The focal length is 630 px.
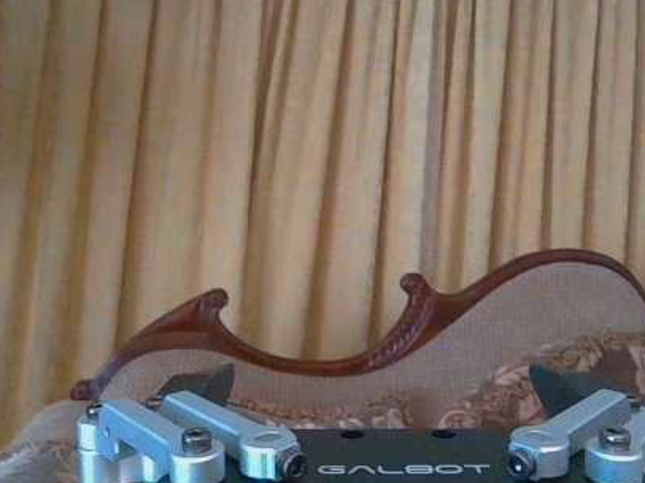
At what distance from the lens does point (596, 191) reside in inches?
97.69

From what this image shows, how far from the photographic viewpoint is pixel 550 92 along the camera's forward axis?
244.8cm

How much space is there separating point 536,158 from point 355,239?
2.667 ft

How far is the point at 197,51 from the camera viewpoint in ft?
7.22

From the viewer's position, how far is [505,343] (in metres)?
1.76

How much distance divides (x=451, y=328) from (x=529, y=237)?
0.82m

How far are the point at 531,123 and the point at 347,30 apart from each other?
814 millimetres

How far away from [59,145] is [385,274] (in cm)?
121.2

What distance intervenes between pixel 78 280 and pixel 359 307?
97.9cm

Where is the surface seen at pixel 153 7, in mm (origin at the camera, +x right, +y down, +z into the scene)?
(-582, -809, 2167)

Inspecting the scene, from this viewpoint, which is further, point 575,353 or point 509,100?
point 509,100

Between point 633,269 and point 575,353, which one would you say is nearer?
point 575,353

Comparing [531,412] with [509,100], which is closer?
[531,412]

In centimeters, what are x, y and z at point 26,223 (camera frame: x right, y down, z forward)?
(-98.3, -6.1, 211.9)

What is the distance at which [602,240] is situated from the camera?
8.075ft

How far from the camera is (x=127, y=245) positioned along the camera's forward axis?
217.7 centimetres

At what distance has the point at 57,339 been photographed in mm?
2160

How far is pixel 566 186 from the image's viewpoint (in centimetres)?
246.7

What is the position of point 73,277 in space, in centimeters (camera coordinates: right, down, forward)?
(-83.9, 12.1, 215.6)

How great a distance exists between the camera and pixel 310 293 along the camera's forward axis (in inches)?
89.87

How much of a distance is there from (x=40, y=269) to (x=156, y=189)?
0.46m
